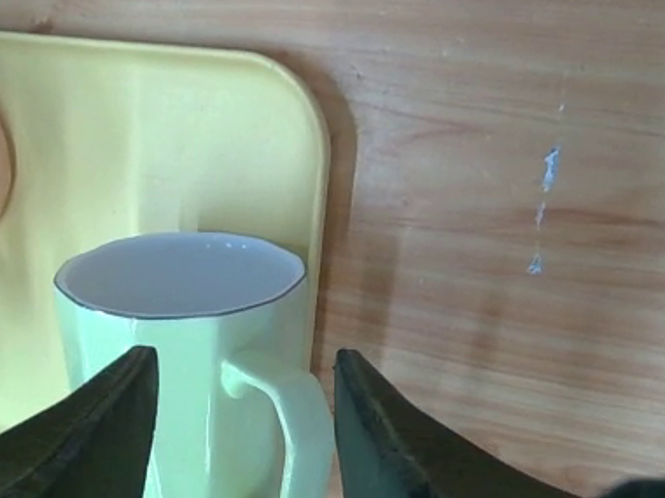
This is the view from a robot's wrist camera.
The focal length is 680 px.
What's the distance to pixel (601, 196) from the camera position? Roughly 0.218 meters.
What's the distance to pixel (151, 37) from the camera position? Roughly 0.265 meters.
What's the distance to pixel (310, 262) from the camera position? Roughly 0.252 meters.
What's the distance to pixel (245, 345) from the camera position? Roughly 0.200 meters.
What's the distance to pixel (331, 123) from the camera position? Roughly 0.245 meters.
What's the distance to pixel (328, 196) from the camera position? Roughly 0.253 meters.
